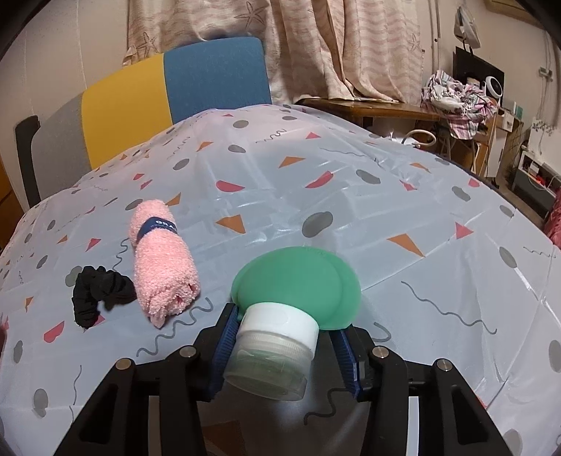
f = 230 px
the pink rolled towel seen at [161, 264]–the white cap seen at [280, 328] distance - 8.9 centimetres.
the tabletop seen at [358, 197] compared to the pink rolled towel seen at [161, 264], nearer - The pink rolled towel.
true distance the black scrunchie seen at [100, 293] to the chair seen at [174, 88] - 79.7 centimetres.
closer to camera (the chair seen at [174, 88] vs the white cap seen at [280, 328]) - The white cap.
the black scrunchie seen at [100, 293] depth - 12.9 centimetres.
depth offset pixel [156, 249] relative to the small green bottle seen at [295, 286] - 3.3 centimetres.
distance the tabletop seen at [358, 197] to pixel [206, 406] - 22.0 centimetres.
